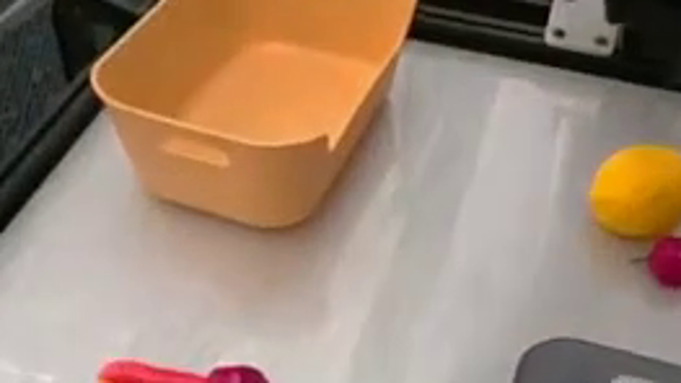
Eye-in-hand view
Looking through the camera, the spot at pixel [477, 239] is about five hundred four millimetres away.
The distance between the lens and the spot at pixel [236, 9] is six hundred twenty millimetres.
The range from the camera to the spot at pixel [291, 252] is four hundred ninety-five millimetres.
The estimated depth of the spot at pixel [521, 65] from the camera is six hundred thirty-four millimetres.
